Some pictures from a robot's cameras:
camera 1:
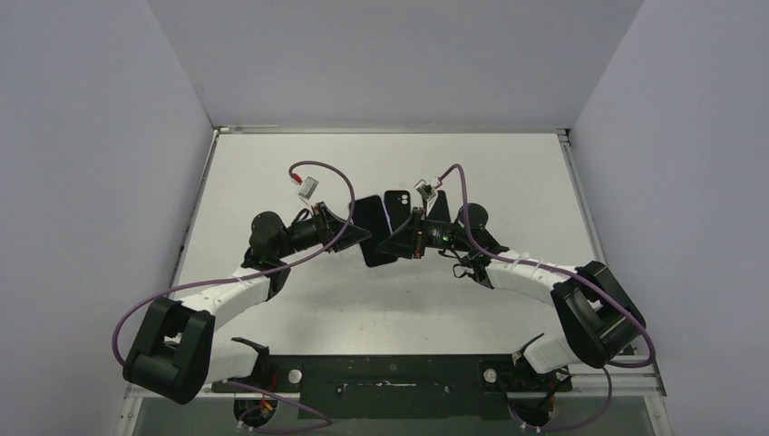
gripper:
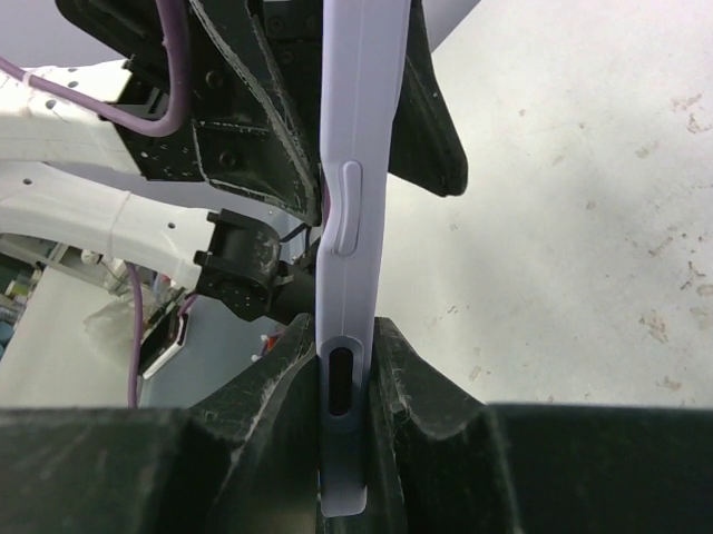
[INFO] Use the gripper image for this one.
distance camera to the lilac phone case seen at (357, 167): 9.3 cm
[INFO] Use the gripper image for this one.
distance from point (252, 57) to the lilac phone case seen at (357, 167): 8.7 cm
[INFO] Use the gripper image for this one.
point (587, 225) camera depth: 33.5 cm
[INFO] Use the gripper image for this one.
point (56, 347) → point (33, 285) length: 46.0 cm
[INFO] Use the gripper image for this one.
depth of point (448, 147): 16.0 cm
